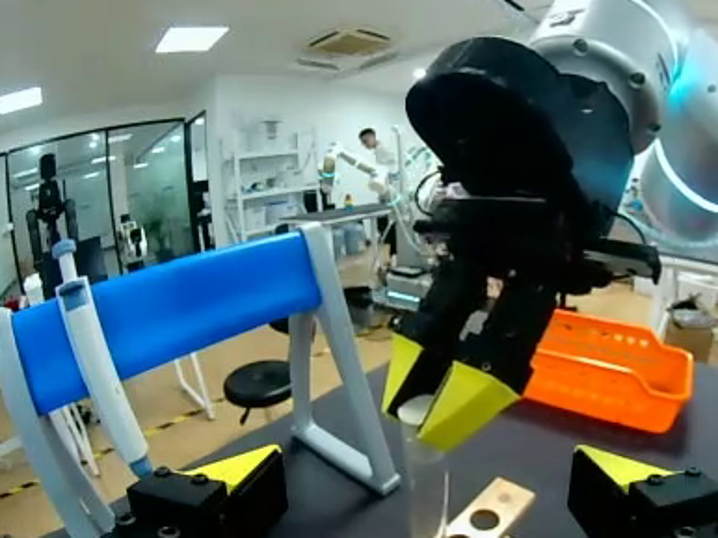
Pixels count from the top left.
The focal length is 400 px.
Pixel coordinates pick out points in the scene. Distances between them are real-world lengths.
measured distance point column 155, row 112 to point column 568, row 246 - 6177 mm
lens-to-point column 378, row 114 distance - 5937 mm
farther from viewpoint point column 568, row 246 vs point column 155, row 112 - point column 155, row 112
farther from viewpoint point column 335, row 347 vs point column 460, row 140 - point column 335, row 347
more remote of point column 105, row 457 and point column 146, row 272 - point column 105, row 457
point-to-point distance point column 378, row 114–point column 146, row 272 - 6192 mm
